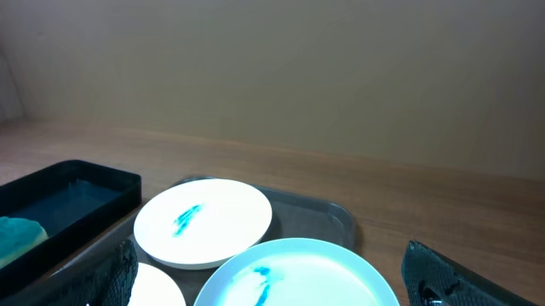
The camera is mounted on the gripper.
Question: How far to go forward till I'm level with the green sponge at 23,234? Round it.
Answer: around 0.18 m

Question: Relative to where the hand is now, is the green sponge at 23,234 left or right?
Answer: left

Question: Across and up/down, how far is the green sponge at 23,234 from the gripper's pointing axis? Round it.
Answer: left by 0.30 m / down by 0.15 m

